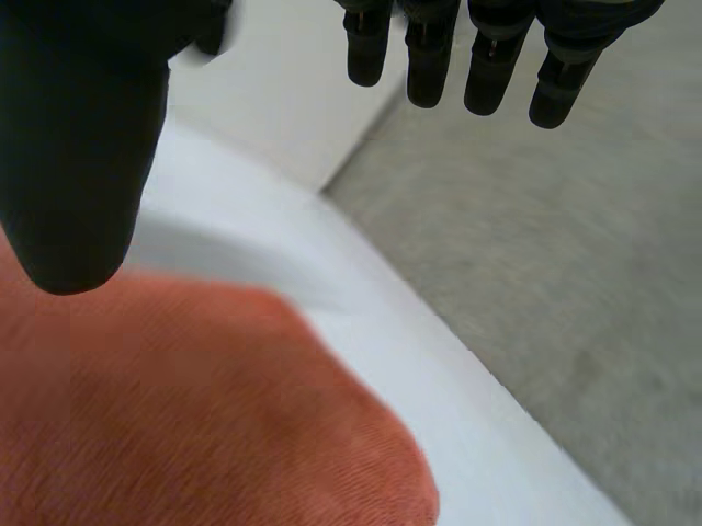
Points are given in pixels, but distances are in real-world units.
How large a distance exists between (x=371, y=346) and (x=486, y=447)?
152 millimetres

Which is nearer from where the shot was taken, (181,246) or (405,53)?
(181,246)

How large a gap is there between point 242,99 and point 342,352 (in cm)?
50.0

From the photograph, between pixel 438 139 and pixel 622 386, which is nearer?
pixel 622 386

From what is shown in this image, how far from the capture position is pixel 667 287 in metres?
0.563

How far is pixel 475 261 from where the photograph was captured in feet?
2.386

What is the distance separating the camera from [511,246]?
69.6 centimetres

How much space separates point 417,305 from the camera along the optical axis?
2.356 feet

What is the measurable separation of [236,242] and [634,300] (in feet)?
1.730

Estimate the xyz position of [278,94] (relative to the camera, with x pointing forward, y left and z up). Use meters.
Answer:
(0.741, 0.119, 0.283)

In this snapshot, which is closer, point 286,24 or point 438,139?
point 286,24

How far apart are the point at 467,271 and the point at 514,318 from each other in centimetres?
11.0

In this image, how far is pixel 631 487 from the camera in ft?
1.789

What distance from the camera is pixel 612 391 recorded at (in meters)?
0.577

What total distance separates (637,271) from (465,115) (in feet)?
1.283

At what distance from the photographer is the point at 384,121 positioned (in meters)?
0.904

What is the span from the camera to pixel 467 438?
16.46 inches

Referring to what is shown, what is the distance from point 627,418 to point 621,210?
11.14 inches

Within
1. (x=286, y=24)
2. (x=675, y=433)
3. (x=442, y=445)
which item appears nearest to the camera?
(x=442, y=445)

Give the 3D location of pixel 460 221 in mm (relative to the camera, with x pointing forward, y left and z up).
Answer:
(758, -198, 66)

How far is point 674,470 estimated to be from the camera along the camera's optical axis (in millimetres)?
525

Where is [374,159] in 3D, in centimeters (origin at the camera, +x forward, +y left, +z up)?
(90.1, -5.7, 20.8)

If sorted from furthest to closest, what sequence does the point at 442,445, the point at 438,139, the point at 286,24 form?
the point at 438,139, the point at 286,24, the point at 442,445
